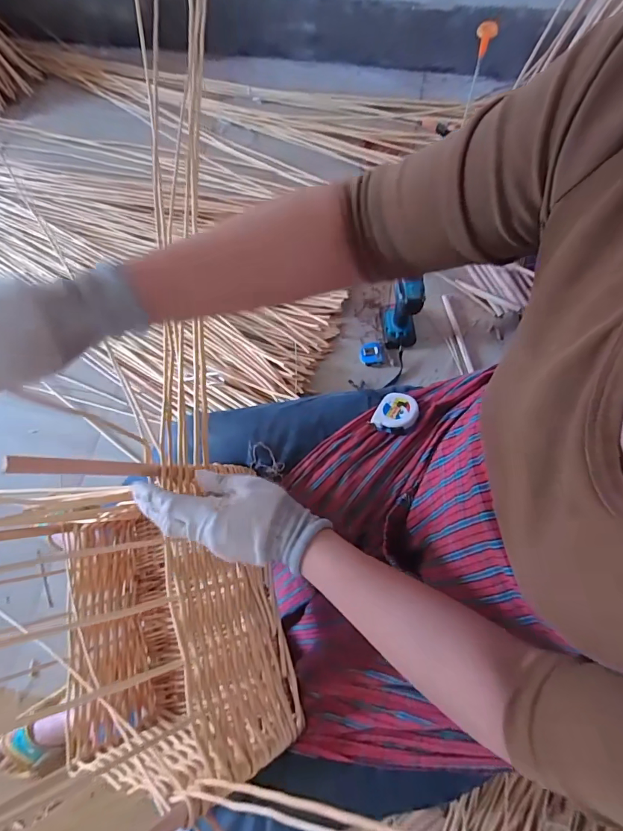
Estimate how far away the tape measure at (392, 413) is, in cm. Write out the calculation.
Endpoints: (373, 413), (419, 413)
True span: about 5.9 cm
Span in the image = 419 - 373 = 46 px
Focal length: about 420 px
Depth = focal length * true span / span in the image = 420 * 5.9 / 46 = 53.9 cm
